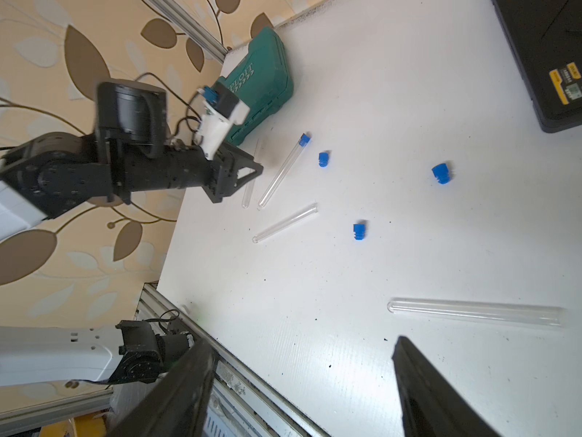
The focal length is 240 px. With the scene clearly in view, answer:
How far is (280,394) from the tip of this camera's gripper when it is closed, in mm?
342

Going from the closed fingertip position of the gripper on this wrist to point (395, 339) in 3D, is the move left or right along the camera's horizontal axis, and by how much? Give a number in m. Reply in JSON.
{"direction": "right", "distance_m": 0.123}

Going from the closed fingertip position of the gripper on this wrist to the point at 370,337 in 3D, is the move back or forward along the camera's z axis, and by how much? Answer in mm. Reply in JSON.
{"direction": "forward", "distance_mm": 215}

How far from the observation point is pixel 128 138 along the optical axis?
28.3 centimetres

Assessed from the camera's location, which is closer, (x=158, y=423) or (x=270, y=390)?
(x=158, y=423)

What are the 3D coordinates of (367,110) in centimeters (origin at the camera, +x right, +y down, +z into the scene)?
(12.5, -16.5, 39.4)

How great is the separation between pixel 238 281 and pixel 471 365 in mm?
377

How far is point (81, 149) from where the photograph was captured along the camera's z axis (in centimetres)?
28.1

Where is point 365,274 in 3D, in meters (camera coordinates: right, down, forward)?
(0.102, 0.071, 0.333)

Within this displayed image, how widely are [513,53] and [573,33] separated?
4.9cm

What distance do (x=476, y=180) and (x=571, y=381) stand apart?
188mm

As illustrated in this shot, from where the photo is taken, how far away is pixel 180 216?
0.71 m

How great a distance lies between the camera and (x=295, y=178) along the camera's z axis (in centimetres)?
45.7

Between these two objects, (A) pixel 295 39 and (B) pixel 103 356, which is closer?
(B) pixel 103 356

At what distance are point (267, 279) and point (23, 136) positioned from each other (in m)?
0.60

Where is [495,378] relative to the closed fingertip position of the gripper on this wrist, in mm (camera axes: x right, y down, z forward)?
(193, 94, 135)

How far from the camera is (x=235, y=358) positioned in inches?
17.76

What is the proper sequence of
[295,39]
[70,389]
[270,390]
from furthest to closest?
1. [70,389]
2. [295,39]
3. [270,390]

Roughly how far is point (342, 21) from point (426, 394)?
1.936 ft

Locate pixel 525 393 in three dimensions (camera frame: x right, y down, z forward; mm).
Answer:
(212, 147, 218)

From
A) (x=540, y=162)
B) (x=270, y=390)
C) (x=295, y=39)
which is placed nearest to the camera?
(x=540, y=162)

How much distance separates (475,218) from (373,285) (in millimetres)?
138

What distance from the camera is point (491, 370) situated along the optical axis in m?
0.23

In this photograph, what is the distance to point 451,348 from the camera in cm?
25.8

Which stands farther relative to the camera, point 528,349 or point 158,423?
point 528,349

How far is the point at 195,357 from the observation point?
0.08 meters

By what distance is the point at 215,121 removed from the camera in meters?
0.35
